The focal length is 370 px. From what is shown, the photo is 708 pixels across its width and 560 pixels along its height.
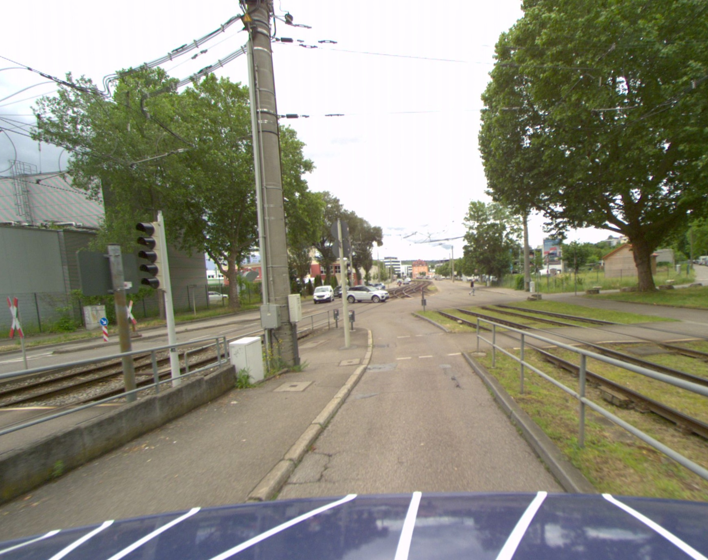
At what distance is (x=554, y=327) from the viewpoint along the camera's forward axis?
14138 millimetres

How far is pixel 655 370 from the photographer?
21.5 ft

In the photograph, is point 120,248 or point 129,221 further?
point 120,248

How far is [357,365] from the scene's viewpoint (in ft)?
31.4

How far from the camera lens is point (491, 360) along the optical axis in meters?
8.49

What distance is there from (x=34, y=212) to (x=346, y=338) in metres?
35.3

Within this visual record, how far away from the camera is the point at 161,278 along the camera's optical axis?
28.9 feet

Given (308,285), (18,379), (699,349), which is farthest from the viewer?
(308,285)

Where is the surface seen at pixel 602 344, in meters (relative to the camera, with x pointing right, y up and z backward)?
(6.95, -1.77, -9.16)

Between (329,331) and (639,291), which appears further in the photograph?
(639,291)

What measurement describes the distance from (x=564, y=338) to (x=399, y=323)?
31.2 feet

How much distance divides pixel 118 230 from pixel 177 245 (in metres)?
6.29

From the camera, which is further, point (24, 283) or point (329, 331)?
point (24, 283)

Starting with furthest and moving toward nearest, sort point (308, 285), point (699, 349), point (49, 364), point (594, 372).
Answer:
point (308, 285) > point (49, 364) > point (699, 349) > point (594, 372)

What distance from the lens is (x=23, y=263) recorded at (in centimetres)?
2958

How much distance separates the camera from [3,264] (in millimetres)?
28533

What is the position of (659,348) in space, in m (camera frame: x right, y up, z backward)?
(8.18, -1.81, -8.49)

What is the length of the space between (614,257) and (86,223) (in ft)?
192

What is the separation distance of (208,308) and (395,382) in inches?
1438

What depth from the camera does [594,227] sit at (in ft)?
70.5

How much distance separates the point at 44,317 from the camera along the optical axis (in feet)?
99.5

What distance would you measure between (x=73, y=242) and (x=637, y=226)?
4117 centimetres

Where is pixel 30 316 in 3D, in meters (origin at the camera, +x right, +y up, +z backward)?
(-21.53, -2.70, -29.55)
